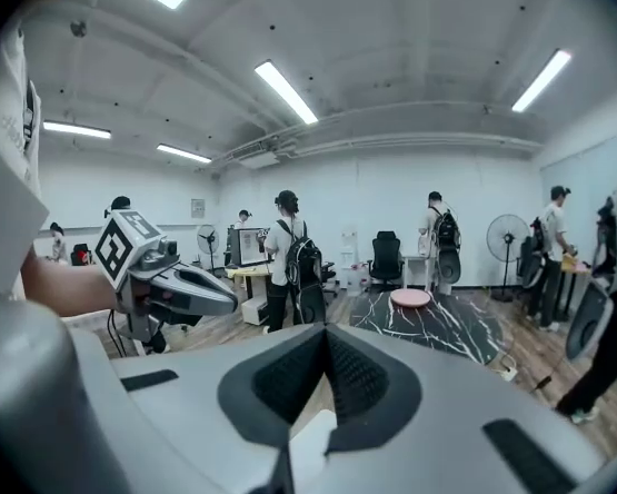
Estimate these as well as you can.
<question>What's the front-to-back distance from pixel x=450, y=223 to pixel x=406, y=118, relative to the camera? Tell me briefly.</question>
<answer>2.8 feet.</answer>
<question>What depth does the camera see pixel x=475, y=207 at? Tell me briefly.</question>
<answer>Roughly 7.2 feet.</answer>
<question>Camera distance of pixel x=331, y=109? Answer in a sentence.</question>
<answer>That's 9.1 feet.</answer>
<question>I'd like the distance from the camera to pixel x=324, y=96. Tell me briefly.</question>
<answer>Roughly 8.0 feet from the viewpoint.</answer>
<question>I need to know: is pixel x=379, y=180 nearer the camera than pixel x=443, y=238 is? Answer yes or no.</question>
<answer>No.</answer>
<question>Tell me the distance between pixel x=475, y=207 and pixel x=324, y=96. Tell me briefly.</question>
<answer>About 11.4 feet apart.</answer>
